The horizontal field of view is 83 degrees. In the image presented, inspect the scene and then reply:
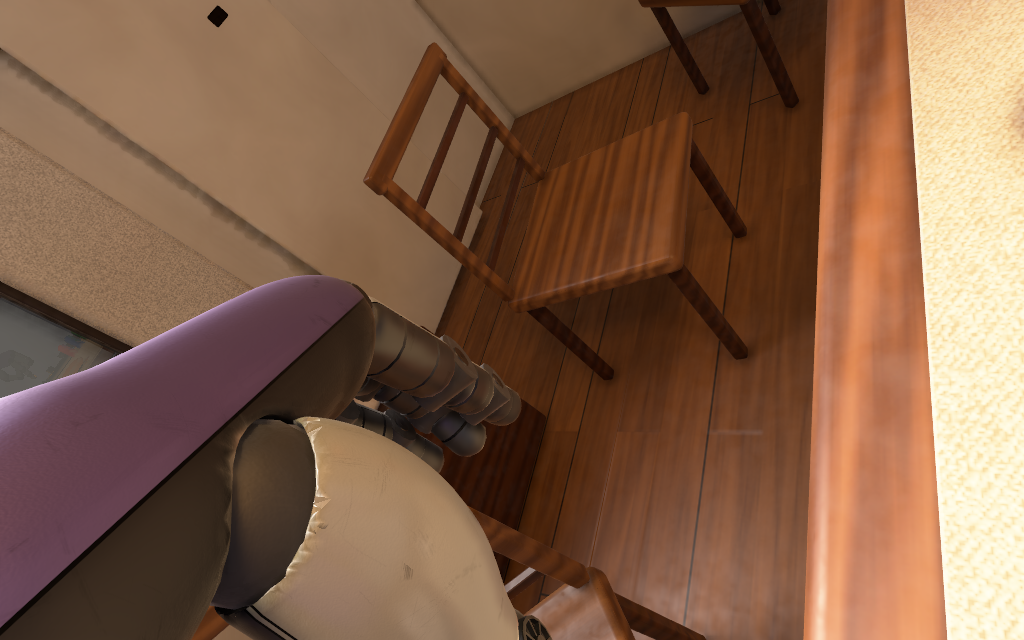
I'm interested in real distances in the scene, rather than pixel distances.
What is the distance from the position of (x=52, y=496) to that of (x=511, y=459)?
1608 millimetres

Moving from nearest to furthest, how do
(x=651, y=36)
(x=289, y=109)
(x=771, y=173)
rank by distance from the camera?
(x=771, y=173) < (x=289, y=109) < (x=651, y=36)

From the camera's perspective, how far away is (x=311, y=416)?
14.9 cm

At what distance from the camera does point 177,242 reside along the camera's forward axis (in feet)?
5.364

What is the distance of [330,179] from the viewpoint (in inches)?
83.94

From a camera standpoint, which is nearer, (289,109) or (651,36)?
(289,109)

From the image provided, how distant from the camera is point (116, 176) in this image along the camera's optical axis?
1.690 meters

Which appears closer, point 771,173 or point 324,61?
point 771,173

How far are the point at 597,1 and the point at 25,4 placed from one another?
1.946 m

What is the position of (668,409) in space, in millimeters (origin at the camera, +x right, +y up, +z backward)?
(413, -236, -1530)

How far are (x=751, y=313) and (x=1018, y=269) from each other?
1.056 metres

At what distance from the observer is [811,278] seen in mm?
1471

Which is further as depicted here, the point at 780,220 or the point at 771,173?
the point at 771,173

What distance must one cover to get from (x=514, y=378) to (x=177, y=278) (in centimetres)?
106.0

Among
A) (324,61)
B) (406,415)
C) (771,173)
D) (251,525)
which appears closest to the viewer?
(251,525)

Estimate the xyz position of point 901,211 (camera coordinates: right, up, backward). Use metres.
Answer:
(0.401, 0.112, -0.596)

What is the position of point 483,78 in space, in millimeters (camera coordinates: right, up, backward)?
(-145, 1228, -2946)

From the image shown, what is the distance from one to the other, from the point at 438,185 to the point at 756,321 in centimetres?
152.3

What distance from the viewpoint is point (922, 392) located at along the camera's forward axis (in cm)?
49.4

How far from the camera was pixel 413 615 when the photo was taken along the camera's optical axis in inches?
4.91

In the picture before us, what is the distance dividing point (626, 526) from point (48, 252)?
5.129ft

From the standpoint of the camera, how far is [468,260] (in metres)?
1.348

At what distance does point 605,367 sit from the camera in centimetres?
167.7
